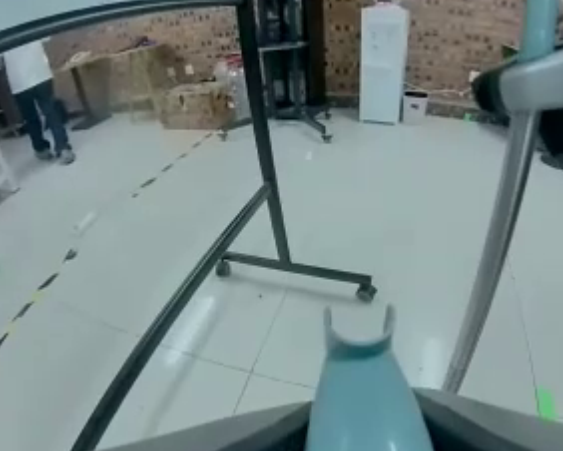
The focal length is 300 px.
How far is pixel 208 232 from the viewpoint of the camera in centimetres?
133.1

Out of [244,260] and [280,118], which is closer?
[244,260]

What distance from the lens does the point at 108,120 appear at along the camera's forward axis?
329.1 cm

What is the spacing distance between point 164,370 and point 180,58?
2971mm

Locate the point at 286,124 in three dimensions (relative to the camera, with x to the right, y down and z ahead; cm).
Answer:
(2.3, -78.1, 231.0)

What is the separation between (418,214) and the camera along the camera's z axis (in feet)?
4.012

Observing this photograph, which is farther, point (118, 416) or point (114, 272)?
point (114, 272)

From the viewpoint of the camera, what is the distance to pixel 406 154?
170.2 cm

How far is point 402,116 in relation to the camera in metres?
2.154

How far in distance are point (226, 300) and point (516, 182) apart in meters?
0.963

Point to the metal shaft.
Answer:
(496,252)

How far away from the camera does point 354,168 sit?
1619 mm

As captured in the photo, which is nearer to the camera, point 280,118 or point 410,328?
point 410,328

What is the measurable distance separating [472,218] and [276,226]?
2.930ft

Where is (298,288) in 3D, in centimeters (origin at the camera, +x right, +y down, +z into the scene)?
(5.3, 21.2, 100.5)

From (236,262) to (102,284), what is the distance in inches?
23.09

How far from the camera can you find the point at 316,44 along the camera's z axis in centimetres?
218.2

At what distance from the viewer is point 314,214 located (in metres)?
1.320
